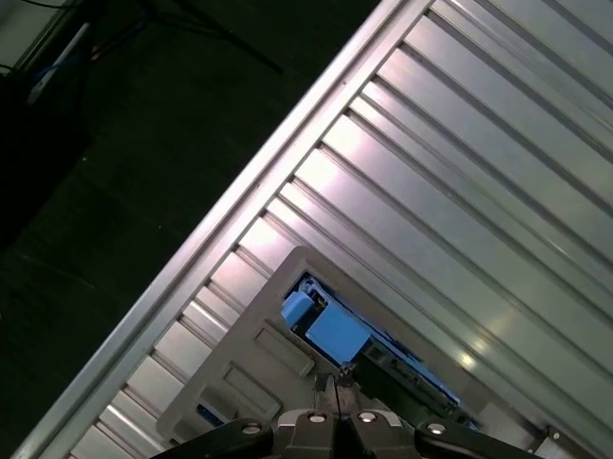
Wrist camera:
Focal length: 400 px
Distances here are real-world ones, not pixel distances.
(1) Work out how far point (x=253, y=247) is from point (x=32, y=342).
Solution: Approximately 114.0 cm
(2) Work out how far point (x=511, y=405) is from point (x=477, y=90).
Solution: Approximately 28.2 cm
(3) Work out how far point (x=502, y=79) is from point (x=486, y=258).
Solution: Approximately 16.2 cm
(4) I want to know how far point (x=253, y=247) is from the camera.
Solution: Approximately 35.2 cm
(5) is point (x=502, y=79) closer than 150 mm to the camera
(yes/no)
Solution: No
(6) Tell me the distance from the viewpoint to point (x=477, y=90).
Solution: Approximately 35.5 cm
